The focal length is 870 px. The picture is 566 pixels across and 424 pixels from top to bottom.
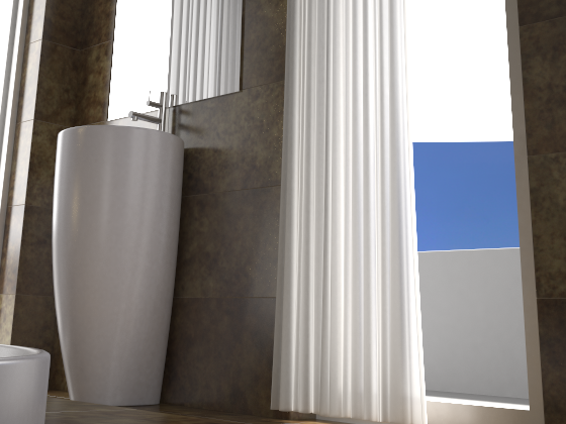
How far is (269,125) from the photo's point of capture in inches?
116

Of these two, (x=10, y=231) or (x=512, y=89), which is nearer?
(x=512, y=89)

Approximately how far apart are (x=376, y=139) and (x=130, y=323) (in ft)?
3.31

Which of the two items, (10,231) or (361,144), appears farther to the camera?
(10,231)

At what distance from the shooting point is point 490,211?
55.1 ft

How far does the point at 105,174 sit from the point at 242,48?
2.19ft

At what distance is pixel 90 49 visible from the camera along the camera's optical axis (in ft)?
12.2

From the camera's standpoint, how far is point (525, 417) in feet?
7.84

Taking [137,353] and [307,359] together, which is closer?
[307,359]

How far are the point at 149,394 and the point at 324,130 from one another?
107cm

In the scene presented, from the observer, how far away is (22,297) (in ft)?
11.5

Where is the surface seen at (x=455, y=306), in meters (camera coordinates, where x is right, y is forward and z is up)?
(1.00, 5.37, -0.53)

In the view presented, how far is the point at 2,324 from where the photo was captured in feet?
11.6

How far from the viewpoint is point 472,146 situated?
55.7 ft

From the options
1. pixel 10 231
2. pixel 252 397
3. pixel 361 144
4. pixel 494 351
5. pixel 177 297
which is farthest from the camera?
pixel 494 351

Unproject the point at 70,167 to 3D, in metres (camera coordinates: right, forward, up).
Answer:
(-0.72, 2.94, 0.15)

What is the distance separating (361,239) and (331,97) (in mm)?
464

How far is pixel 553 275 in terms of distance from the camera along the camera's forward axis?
89.1 inches

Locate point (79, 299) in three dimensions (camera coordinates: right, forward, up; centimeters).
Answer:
(-67, 289, -28)

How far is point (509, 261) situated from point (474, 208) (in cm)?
1189

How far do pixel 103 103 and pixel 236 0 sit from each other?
823mm

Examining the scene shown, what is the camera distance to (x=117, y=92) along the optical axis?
11.6ft

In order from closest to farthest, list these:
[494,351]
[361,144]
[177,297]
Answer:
[361,144] < [177,297] < [494,351]
